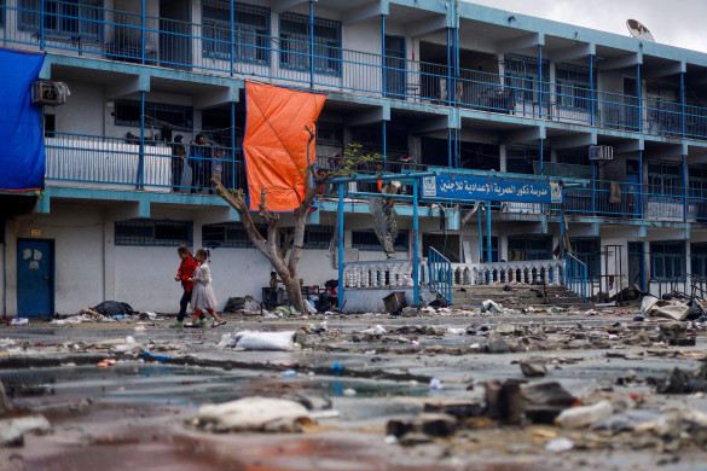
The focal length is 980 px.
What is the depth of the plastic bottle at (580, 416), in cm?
453.9
